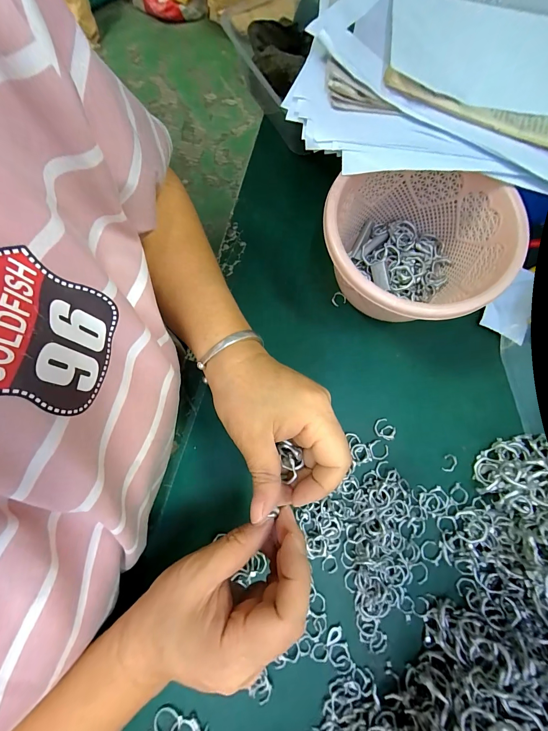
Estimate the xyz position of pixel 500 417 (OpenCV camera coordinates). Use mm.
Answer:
(214, 49, 291)

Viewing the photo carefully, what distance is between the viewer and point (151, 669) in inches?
6.64

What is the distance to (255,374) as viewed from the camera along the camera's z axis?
191mm

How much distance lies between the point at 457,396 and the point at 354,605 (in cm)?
20.8

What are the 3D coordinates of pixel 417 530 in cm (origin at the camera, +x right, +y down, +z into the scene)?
(12.4, 14.2, 26.5)

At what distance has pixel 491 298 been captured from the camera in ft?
0.719

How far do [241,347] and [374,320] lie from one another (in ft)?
0.537

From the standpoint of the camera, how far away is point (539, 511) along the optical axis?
0.243 meters

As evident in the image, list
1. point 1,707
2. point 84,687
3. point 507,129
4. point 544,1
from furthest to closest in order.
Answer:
point 544,1
point 507,129
point 84,687
point 1,707

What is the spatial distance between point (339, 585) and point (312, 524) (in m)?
0.053

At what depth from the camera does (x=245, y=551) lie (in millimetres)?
189

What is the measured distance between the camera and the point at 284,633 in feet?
0.495

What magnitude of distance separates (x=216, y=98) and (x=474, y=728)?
187.7 centimetres

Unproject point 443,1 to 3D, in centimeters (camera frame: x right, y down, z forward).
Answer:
(14.1, -30.1, 25.4)

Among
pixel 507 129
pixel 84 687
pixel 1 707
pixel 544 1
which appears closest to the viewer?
pixel 1 707

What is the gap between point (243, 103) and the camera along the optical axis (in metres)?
1.340

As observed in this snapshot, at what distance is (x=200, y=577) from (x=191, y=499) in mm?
103

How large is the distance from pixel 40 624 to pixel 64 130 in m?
0.228

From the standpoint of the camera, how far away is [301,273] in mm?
318

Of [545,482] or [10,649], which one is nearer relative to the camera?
[10,649]

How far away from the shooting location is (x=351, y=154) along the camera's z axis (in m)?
0.233

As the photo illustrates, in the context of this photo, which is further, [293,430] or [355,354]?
[355,354]

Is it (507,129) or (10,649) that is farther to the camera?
(507,129)
